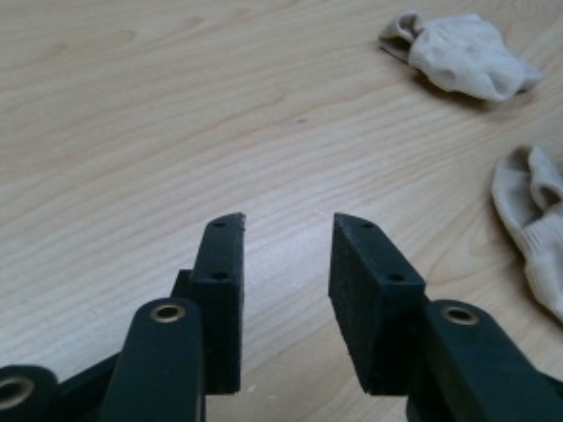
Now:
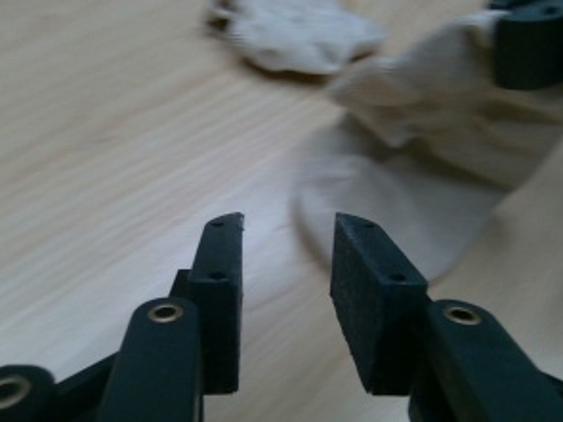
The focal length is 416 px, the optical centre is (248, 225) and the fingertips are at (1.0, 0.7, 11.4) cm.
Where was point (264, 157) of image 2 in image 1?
[438, 162]
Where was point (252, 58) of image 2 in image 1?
[431, 75]
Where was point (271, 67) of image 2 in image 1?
[447, 87]
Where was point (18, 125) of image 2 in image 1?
[228, 95]
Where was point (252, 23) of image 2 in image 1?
[431, 46]
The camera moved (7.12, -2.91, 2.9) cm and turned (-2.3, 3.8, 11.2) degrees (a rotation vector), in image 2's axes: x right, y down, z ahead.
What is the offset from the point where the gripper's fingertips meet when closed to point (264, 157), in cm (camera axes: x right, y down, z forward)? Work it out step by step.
Same point in image 1: (438, 162)
Lens distortion: small
Without the rotation = (438, 162) rotated by (2.3, -3.8, -11.2) degrees = (390, 114)
Shift in x = 390 - 264 = 126 px
Pixels from centre = 390 - 248 = 142 px
Depth = (focal length * move right - pixels from centre * move ahead) / shift = (416 * 7.12 - 142 * 2.9) / 126 = (2961.92 - 411.8) / 126 = 2550.12 / 126 = 20.2 cm
Right of the camera = (x - centre x) * depth / focal length = (264 - 248) * 20.2 / 416 = 0.8 cm
Down from the camera = (y - centre y) * depth / focal length = (157 - 225) * 20.2 / 416 = -3.3 cm
From the fingertips = (right, down, depth) - fingertips = (0.8, -3.3, 20.2) - (1.0, 0.7, 11.4) = (-0.2, -4.0, 8.8) cm
Between the fingers? no
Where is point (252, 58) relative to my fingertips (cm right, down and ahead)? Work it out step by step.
Same point in image 1: (431, 75)
Lens distortion: small
Without the rotation = (431, 75) rotated by (2.3, -3.8, -11.2) degrees = (368, 30)
Shift in x = 368 - 252 = 116 px
Pixels from centre = 368 - 248 = 120 px
Depth = (focal length * move right - pixels from centre * move ahead) / shift = (416 * 7.12 - 120 * 2.9) / 116 = (2961.92 - 348) / 116 = 2613.92 / 116 = 22.5 cm
Right of the camera = (x - centre x) * depth / focal length = (252 - 248) * 22.5 / 416 = 0.2 cm
Down from the camera = (y - centre y) * depth / focal length = (58 - 225) * 22.5 / 416 = -9.0 cm
From the fingertips = (right, down, depth) - fingertips = (0.2, -9.0, 22.5) - (1.0, 0.7, 11.4) = (-0.8, -9.7, 11.1) cm
Between the fingers? no
